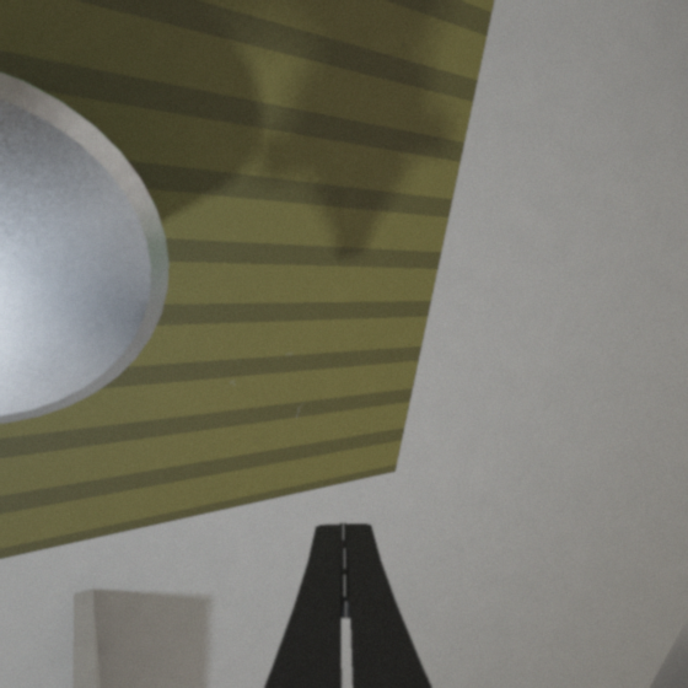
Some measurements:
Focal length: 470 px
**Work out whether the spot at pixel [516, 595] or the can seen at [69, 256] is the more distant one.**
spot at pixel [516, 595]

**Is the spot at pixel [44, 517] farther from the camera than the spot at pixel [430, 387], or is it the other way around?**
spot at pixel [430, 387]

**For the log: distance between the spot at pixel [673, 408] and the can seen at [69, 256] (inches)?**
114.0

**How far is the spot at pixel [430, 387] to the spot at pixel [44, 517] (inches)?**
52.7

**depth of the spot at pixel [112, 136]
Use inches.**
7.3

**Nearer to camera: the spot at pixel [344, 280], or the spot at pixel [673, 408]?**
spot at pixel [344, 280]

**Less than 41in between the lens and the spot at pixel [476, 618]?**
no

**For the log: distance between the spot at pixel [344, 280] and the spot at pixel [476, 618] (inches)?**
98.4

